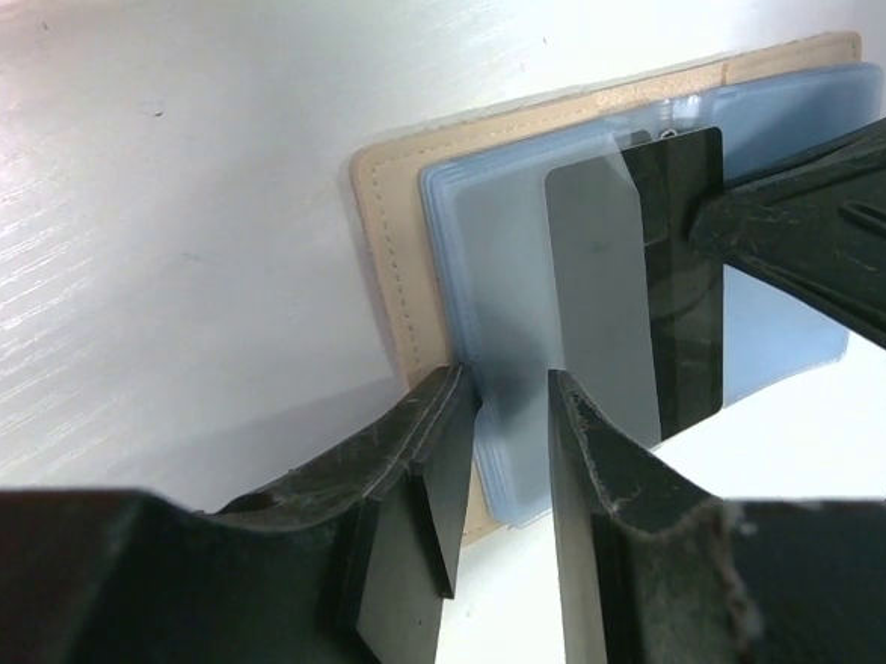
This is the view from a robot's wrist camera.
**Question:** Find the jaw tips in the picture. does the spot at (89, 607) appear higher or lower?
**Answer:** Lower.

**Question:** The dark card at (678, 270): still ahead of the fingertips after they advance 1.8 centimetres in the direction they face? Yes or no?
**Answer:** Yes.

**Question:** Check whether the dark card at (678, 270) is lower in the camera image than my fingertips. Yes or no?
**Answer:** No.

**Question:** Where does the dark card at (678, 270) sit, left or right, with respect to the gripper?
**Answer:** Right.

